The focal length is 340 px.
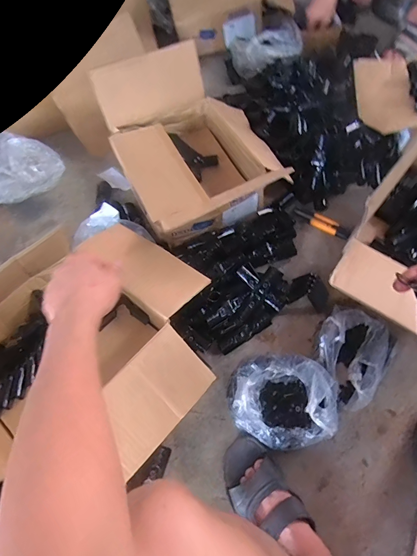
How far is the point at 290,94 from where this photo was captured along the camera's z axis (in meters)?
0.948

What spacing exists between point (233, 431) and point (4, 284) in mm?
503

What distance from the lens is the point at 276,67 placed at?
1089 mm

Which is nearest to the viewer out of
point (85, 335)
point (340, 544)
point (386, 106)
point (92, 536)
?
point (92, 536)

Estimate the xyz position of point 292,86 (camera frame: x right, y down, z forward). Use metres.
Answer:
(0.238, -0.546, 0.972)

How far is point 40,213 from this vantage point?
0.971 meters

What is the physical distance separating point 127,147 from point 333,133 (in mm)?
518

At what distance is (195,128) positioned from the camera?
101.2 centimetres

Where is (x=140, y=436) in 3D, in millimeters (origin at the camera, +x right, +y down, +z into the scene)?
(-111, 256, 554)

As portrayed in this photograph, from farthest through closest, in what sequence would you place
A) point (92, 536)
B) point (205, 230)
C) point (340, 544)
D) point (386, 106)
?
1. point (386, 106)
2. point (205, 230)
3. point (340, 544)
4. point (92, 536)

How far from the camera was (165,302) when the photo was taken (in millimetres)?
625

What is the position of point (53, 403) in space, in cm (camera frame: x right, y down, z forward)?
(-11.8, 9.6, 26.0)

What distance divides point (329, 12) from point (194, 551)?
1535mm

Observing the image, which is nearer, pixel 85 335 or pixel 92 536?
pixel 92 536

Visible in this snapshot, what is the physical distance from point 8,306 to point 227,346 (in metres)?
0.455

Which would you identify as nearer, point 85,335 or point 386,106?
point 85,335

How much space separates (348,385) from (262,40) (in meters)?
1.073

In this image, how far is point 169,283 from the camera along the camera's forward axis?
0.661m

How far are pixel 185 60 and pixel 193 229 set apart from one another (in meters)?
0.452

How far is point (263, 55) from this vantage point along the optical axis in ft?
3.613

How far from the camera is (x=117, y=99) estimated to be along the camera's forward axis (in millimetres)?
874

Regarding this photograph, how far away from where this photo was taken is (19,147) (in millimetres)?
915

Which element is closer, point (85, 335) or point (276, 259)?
point (85, 335)
